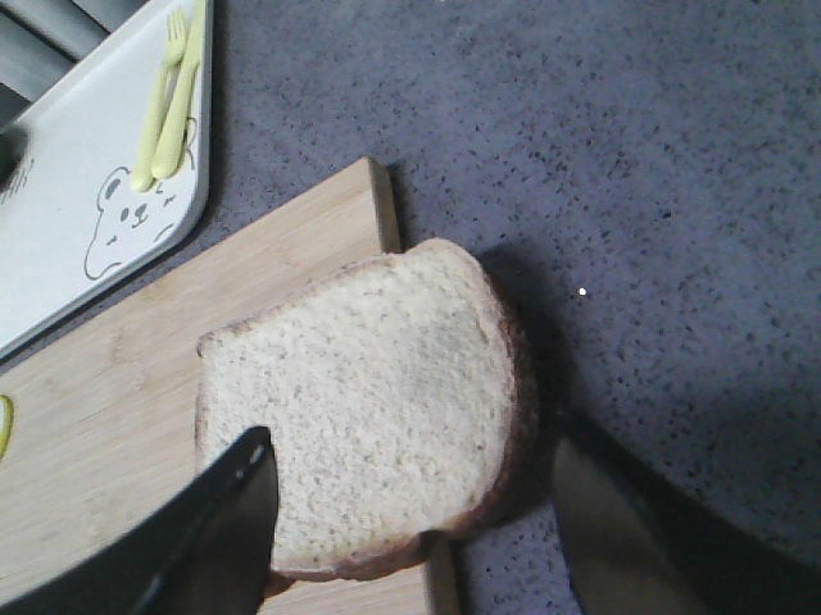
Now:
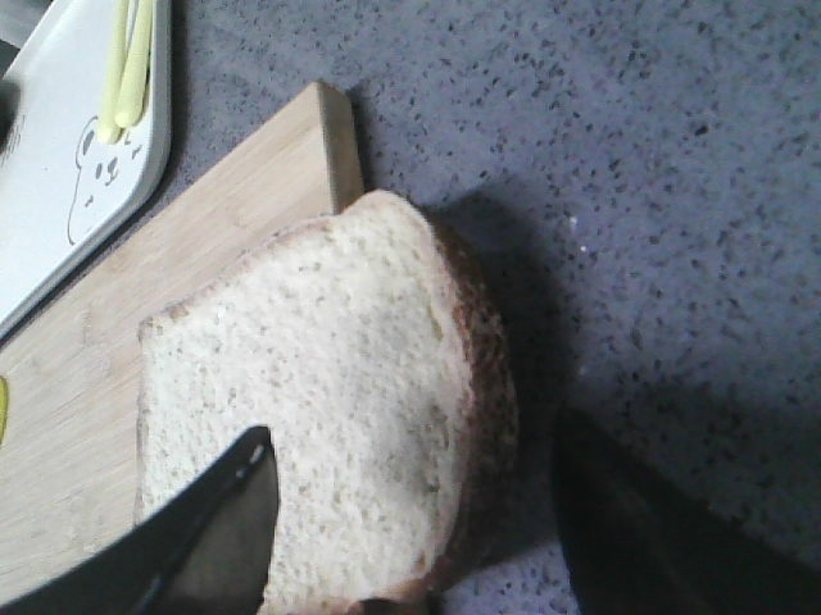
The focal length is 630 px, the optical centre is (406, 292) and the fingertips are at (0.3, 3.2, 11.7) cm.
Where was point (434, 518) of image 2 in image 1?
[482, 467]
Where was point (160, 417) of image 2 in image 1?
[221, 412]
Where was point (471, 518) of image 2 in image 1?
[511, 465]
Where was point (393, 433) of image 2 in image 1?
[447, 411]
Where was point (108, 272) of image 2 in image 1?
[144, 300]
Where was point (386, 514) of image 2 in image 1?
[441, 469]
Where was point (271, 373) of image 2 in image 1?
[337, 372]
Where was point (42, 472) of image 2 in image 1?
[57, 479]
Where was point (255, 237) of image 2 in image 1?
[308, 273]
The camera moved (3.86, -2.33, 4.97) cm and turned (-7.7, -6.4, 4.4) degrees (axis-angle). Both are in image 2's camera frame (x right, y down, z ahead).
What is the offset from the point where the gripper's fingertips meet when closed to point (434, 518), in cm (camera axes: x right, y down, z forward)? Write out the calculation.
In image 1: (482, 467)
Lens distortion: small
With the camera's turn undone = (482, 467) rotated by (7.7, 6.4, -4.4) degrees = (562, 372)
Disparity in y = 372 - 518 = -146 px
Pixels from centre = 372 - 292 = 80 px
Depth = (focal length · move down - pixels from centre · move ahead) / disparity = (630 · (-2.33) - 80 · 4.97) / (-146) = (-1467.9 - 397.6) / (-146) = -1865.5 / (-146) = 12.8 cm
Right of the camera = (x - centre x) · depth / focal length = (434 - 406) · 12.8 / 630 = 0.6 cm
Down from the camera = (y - centre y) · depth / focal length = (518 - 292) · 12.8 / 630 = 4.6 cm
From the fingertips = (right, down, depth) - fingertips = (0.6, 4.6, 12.8) - (0.3, 3.2, 11.7) = (0.3, 1.4, 1.1) cm
Would the fingertips close on that exact spot? maybe
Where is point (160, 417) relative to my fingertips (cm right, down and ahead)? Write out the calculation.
In image 1: (221, 412)
Lens distortion: small
With the camera's turn undone = (221, 412) rotated by (7.7, 6.4, -4.4) degrees = (304, 335)
Disparity in x = 304 - 160 = 144 px
Pixels from centre = 304 - 406 = -102 px
Depth = (focal length · move right - pixels from centre · move ahead) / disparity = (630 · 3.86 - (-102) · 4.97) / 144 = (2431.8 - (-506.94)) / 144 = 2938.74 / 144 = 20.4 cm
Right of the camera = (x - centre x) · depth / focal length = (160 - 406) · 20.4 / 630 = -8.0 cm
Down from the camera = (y - centre y) · depth / focal length = (417 - 292) · 20.4 / 630 = 4.0 cm
From the fingertips = (right, down, depth) - fingertips = (-8.0, 4.0, 20.4) - (0.3, 3.2, 11.7) = (-8.3, 0.8, 8.7) cm
Would the fingertips close on that exact spot? no
